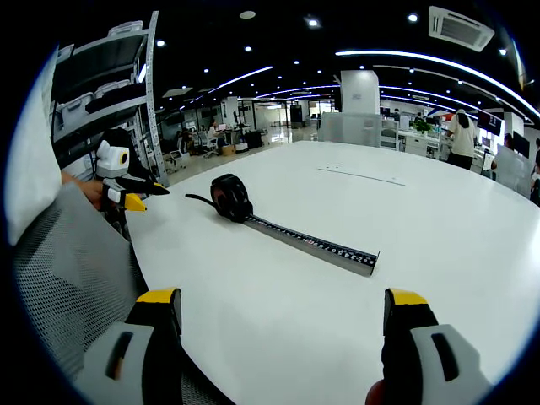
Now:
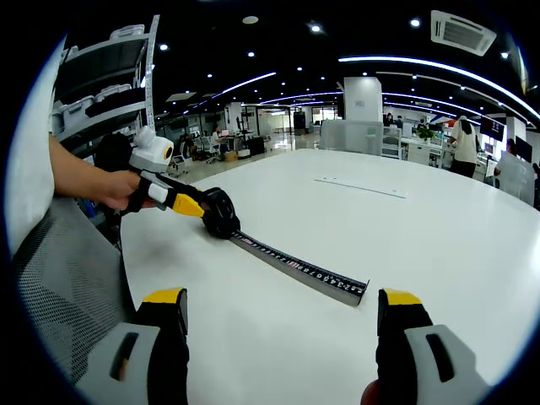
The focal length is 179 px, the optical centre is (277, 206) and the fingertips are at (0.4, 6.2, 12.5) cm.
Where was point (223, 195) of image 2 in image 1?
[237, 180]
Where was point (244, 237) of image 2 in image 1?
[257, 220]
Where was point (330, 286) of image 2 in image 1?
[343, 259]
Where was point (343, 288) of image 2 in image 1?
[356, 260]
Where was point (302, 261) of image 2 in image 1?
[316, 238]
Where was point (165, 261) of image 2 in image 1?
[179, 245]
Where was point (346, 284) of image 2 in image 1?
[359, 257]
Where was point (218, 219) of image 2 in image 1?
[231, 204]
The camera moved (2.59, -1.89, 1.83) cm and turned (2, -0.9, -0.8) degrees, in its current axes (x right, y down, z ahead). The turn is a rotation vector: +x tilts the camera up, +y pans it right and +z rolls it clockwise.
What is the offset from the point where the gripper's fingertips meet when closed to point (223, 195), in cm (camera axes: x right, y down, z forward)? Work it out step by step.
In image 1: (237, 180)
Lens distortion: small
Corrected for the turn = (237, 180) rotated by (-2, 0.9, 0.8) degrees = (240, 186)
Parallax in x = 240 - 223 = 17 px
Pixels from centre = 240 - 277 = -37 px
Depth = (focal length * move right - pixels from centre * move ahead) / parallax = (179 * 2.59 - (-37) * 1.83) / 17 = (463.61 - (-67.71)) / 17 = 531.32 / 17 = 31.3 cm
Right of the camera ≈ -9.8 cm
Down from the camera ≈ -2.1 cm
Offset = (right, down, depth) - fingertips = (-9.8, -2.1, 31.3) - (0.4, 6.2, 12.5) = (-10.2, -8.3, 18.8) cm
If I closed now, would that point be between the fingertips? no
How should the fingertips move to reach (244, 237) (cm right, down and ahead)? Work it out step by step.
In image 1: (257, 220)
Lens distortion: small
Corrected for the turn = (257, 220) rotated by (-2, 0.9, 0.8) degrees = (260, 226)
Parallax in x = 260 - 244 = 16 px
Pixels from centre = 260 - 277 = -17 px
Depth = (focal length * move right - pixels from centre * move ahead) / parallax = (179 * 2.59 - (-17) * 1.83) / 16 = (463.61 - (-31.11)) / 16 = 494.72 / 16 = 30.9 cm
Right of the camera ≈ -5.9 cm
Down from the camera ≈ 5.4 cm
Offset = (right, down, depth) - fingertips = (-5.9, 5.4, 30.9) - (0.4, 6.2, 12.5) = (-6.3, -0.8, 18.4) cm
If I closed now, would that point be between the fingertips? no
